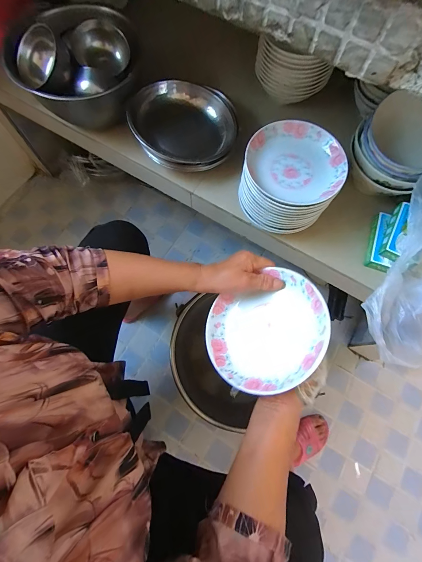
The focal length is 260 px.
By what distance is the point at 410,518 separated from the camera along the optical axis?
28.12 inches

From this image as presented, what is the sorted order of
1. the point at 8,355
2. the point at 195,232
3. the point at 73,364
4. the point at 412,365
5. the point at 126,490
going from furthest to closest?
the point at 195,232
the point at 412,365
the point at 73,364
the point at 126,490
the point at 8,355

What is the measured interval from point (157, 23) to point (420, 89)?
2.010 ft

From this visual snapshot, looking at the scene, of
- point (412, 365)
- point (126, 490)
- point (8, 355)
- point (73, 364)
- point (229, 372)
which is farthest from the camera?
point (412, 365)

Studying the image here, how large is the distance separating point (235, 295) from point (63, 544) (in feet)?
1.032

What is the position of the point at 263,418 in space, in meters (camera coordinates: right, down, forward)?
(0.070, 0.183, 0.347)

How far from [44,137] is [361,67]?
109.5 cm

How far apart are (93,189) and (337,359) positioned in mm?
1079

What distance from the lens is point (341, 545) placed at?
712 mm

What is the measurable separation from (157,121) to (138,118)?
42 millimetres

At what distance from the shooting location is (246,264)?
0.379m

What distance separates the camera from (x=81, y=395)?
0.290 m

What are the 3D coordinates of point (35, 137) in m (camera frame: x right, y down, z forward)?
(-0.645, -0.529, 0.960)

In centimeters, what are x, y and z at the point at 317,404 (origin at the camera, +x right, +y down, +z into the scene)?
(32.8, 38.2, 80.4)

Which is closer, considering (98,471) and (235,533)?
(98,471)

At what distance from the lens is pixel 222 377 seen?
358mm

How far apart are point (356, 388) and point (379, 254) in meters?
0.511

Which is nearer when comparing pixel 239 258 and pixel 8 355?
pixel 8 355

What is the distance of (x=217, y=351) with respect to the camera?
1.286ft

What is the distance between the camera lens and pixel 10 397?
22.8 centimetres

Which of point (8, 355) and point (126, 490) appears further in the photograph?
point (126, 490)

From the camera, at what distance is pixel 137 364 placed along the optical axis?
0.828m

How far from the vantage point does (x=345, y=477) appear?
75.6 cm
